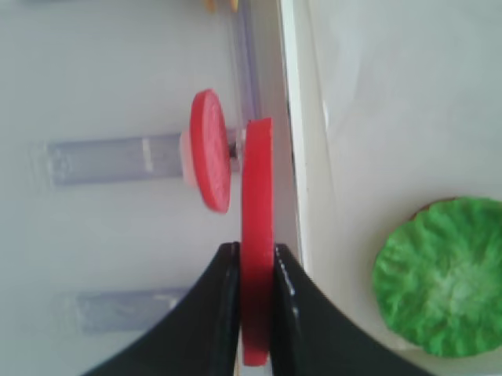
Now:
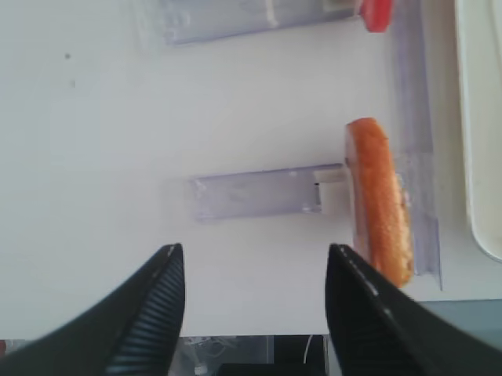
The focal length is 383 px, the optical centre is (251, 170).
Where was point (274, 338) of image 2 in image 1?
out of view
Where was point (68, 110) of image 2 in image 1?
out of view
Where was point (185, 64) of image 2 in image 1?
[73, 203]
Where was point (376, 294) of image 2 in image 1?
on the gripper
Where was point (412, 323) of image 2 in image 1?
on the gripper
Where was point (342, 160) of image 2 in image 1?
hidden
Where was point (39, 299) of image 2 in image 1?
out of view
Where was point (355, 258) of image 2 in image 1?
on the gripper
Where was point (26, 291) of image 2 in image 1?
out of view
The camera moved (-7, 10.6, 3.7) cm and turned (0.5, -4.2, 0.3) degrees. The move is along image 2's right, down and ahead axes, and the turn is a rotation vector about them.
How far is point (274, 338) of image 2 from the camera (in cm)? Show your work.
Same point in image 1: out of view, so can't triangulate
Estimated depth ≈ 30.0 cm
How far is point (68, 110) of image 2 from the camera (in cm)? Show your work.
Same point in image 1: out of view, so can't triangulate
Estimated depth ≈ 29.6 cm
